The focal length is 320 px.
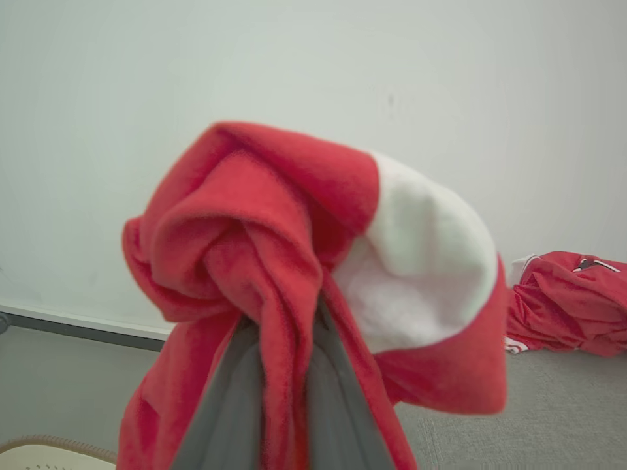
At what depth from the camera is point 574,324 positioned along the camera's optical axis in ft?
1.029

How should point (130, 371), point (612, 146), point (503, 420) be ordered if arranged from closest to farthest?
1. point (503, 420)
2. point (612, 146)
3. point (130, 371)

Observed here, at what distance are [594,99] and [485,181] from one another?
7.28 inches

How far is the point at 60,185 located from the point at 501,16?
83.2cm

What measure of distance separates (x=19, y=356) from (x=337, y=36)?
971 mm

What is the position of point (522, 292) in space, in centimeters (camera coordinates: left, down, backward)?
(-23.4, 6.5, -36.2)

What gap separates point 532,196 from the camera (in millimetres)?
553

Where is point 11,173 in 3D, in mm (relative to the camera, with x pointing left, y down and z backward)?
(644, -134, -621)

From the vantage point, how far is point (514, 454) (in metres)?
0.240

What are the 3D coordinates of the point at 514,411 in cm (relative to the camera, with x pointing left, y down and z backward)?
(-17.9, 15.7, -27.4)

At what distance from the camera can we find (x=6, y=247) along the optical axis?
0.688 meters

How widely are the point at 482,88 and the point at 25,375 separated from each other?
106.6cm

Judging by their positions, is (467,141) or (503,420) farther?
(467,141)

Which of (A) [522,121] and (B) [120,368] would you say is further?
(B) [120,368]

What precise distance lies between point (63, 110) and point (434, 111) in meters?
0.660

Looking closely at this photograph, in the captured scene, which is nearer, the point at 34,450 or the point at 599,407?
the point at 599,407

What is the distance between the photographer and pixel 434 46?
49.2 cm

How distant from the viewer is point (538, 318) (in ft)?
1.082

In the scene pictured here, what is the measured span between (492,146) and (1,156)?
3.093 ft

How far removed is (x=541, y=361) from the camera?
1.064 feet

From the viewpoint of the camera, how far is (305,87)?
52.5 cm

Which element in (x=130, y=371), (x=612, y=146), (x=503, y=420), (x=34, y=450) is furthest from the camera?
(x=130, y=371)

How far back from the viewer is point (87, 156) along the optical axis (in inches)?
23.45
